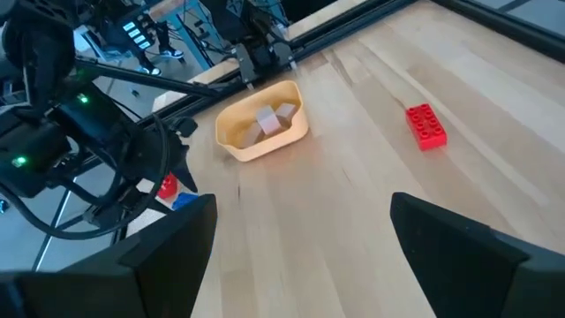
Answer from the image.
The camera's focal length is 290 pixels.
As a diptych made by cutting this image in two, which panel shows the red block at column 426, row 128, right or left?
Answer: right
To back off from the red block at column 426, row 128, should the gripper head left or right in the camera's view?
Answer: left
